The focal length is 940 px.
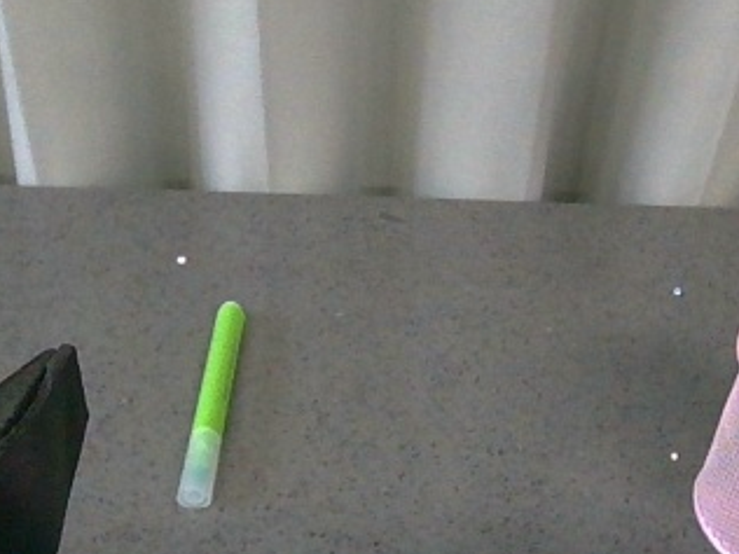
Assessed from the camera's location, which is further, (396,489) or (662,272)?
(662,272)

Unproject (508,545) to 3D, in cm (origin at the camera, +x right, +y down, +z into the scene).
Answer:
(6.2, 11.9, 42.7)

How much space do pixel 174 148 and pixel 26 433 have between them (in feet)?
1.986

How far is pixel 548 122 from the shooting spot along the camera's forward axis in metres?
0.633

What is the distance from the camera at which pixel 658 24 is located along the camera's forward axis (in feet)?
1.944

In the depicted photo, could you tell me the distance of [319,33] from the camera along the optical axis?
589mm

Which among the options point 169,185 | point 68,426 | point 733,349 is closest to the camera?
point 68,426

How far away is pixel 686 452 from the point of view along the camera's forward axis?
0.477m

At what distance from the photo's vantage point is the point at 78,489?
44.0cm

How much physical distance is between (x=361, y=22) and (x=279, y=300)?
189 mm

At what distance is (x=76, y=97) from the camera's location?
0.617 m

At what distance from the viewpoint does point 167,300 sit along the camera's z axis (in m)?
0.554

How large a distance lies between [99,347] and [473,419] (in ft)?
0.680

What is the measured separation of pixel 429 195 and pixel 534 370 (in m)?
0.196

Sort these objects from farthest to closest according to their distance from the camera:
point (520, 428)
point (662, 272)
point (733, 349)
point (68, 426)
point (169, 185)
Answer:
point (169, 185), point (662, 272), point (733, 349), point (520, 428), point (68, 426)

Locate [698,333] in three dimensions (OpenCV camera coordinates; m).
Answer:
(0.193, 0.032, 0.553)

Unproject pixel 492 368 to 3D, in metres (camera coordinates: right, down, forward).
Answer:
(0.067, 0.049, 0.519)

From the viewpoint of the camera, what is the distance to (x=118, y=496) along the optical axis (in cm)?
43.7

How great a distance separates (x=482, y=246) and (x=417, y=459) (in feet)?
0.634

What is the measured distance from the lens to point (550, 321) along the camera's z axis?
55.6cm

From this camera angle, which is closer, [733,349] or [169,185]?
[733,349]

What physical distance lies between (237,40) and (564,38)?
21.1 cm
